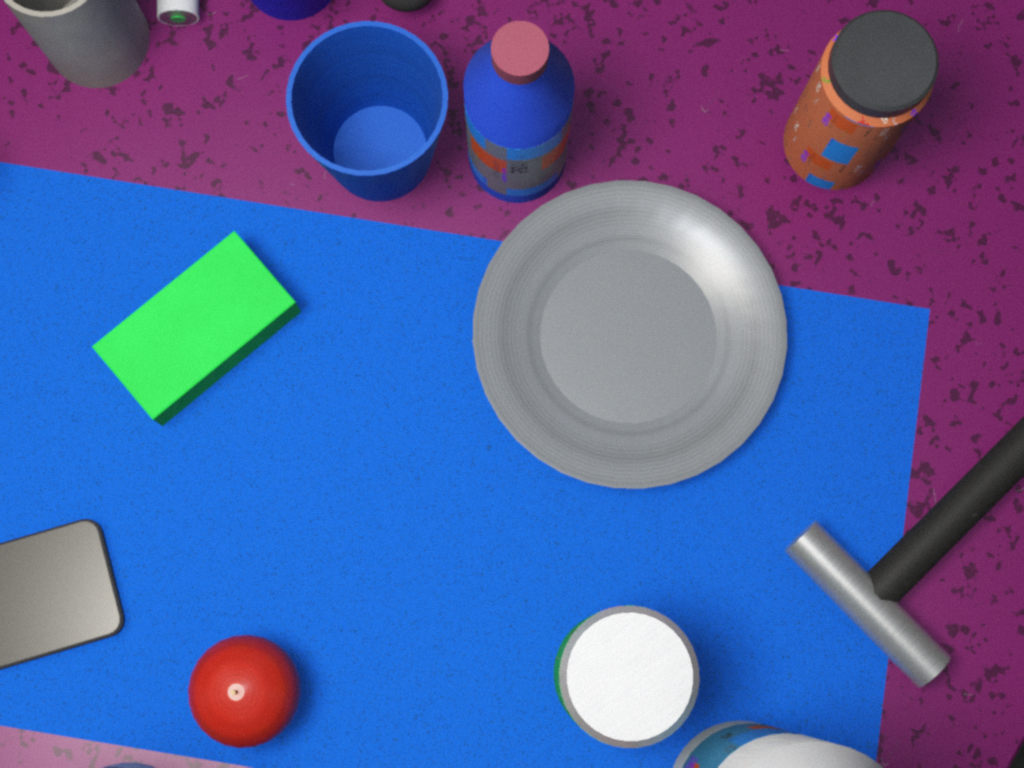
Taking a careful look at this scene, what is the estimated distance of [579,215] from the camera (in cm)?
97.0

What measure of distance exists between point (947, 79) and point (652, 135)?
191mm

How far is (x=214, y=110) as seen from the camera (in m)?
0.995

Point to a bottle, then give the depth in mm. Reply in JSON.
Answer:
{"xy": [518, 113], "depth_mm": 847}

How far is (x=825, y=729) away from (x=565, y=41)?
454 mm

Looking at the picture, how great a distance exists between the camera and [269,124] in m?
0.993

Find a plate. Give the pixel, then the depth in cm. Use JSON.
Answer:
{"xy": [629, 334], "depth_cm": 96.7}

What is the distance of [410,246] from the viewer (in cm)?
98.0

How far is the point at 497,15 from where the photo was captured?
1006 mm

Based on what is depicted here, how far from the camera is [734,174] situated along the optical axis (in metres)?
0.989

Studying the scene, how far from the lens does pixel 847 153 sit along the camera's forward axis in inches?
35.93

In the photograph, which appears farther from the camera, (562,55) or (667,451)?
(667,451)

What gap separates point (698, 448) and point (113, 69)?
42.9 cm

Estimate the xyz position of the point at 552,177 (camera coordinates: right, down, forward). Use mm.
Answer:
(25, -126, 961)

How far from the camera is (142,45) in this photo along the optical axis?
98.8cm

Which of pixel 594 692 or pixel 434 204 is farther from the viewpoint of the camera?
pixel 434 204

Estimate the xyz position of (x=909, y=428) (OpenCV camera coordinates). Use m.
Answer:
(0.243, 0.027, 0.962)

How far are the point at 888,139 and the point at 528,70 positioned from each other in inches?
8.69
